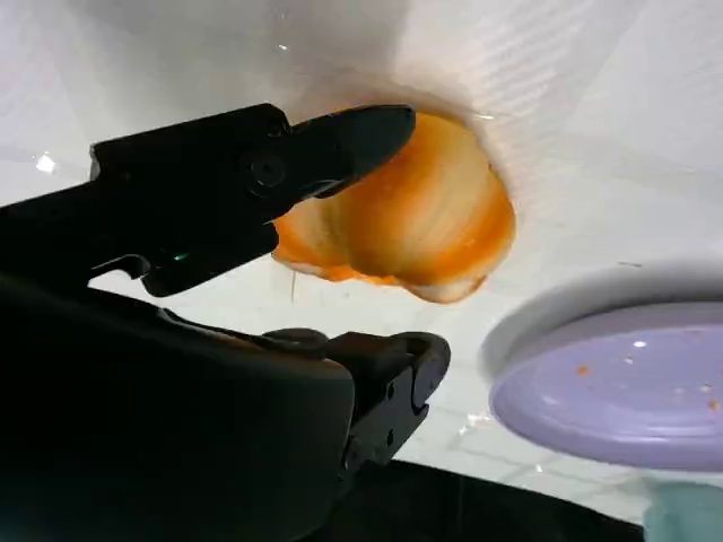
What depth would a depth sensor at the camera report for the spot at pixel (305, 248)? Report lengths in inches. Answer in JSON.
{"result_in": 6.7}
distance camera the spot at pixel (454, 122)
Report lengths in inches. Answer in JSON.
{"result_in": 6.1}
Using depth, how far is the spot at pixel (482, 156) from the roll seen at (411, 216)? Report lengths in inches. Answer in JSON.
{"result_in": 1.3}
